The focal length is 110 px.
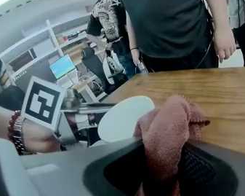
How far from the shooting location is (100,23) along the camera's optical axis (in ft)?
3.664

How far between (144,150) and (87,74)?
260.8 centimetres

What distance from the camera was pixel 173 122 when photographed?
86 millimetres

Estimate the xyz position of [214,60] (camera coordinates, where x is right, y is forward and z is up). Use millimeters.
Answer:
(400, 354, 167)

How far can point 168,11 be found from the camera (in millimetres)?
301

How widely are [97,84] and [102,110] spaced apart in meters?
2.538

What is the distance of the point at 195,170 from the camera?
65 mm

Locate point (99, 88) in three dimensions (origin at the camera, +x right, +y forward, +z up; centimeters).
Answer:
(-54.5, 266.7, 21.4)

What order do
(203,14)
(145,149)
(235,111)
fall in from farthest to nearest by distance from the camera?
(203,14) > (235,111) > (145,149)

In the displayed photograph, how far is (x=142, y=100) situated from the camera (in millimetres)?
167

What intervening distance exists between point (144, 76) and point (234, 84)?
1.321 feet

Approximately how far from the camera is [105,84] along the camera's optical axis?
1.732 meters

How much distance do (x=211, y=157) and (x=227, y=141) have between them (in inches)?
5.06

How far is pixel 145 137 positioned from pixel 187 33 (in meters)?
0.419

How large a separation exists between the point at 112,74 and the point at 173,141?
155.4cm

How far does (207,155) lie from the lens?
0.056 meters

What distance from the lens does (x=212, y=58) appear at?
1.139 feet

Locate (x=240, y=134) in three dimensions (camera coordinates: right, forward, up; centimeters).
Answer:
(18.0, 10.8, -6.9)

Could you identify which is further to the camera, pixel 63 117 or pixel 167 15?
pixel 167 15

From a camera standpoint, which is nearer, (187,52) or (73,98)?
(73,98)

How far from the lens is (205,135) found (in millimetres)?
153

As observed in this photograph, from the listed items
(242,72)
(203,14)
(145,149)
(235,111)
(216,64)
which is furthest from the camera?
(216,64)

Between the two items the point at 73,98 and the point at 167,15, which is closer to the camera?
the point at 73,98
